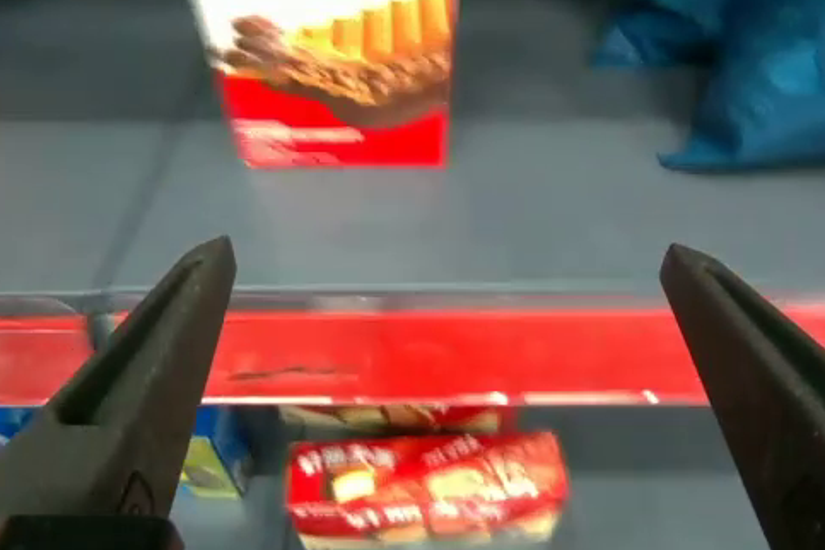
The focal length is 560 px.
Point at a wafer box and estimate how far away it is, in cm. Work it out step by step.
Location: (325, 36)
Opposite edges: (212, 67), (451, 67)
Span in the image = 451 - 212 = 239 px
Physical span ≈ 10.1 cm
Distance from the camera = focal length × physical span / span in the image = 560 × 10.1 / 239 = 23.7 cm
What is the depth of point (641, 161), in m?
0.281
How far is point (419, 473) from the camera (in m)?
0.489
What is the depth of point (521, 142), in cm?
29.4
